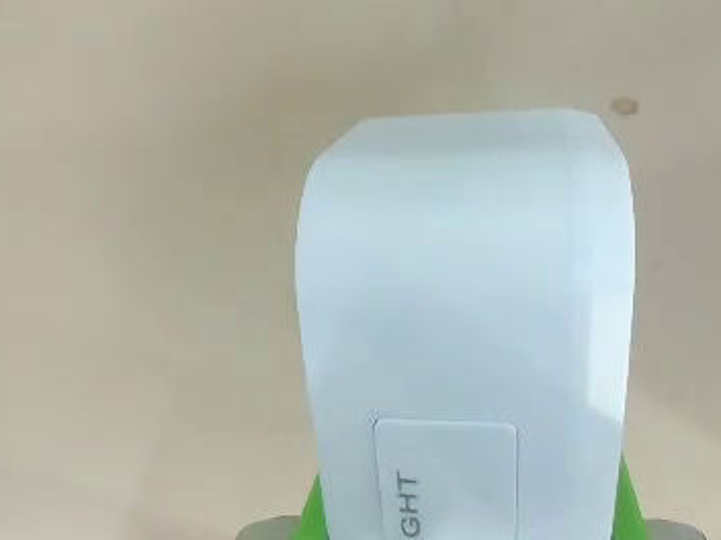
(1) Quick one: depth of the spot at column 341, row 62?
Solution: Depth: 36.1 cm.
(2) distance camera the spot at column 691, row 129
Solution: About 39.1 cm.
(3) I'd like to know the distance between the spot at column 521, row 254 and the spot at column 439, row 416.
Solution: My estimate is 2.5 cm.
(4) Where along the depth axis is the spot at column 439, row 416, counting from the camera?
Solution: The spot at column 439, row 416 sits about 9.6 cm away.
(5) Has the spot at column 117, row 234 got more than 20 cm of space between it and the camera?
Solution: Yes
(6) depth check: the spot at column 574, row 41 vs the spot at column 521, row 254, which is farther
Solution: That's the spot at column 574, row 41.
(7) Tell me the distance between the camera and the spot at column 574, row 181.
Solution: It's 8.6 cm away.
